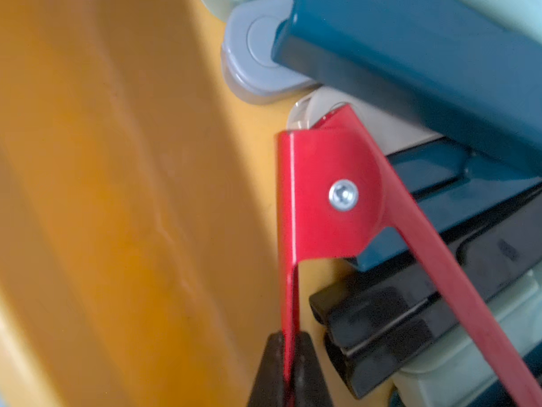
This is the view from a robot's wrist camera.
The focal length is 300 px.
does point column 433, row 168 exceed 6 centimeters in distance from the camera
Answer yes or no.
Yes
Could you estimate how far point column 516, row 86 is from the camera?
Roughly 9.4 centimeters
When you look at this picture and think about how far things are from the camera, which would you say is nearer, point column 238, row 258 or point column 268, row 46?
Point column 268, row 46
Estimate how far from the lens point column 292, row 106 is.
Roughly 13.0 centimeters
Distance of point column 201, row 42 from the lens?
Roughly 12.1 centimeters
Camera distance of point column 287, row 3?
Roughly 10.4 centimeters
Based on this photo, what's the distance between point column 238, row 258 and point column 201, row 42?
Roughly 8.6 centimeters
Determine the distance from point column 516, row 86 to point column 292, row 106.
Roughly 8.3 centimeters
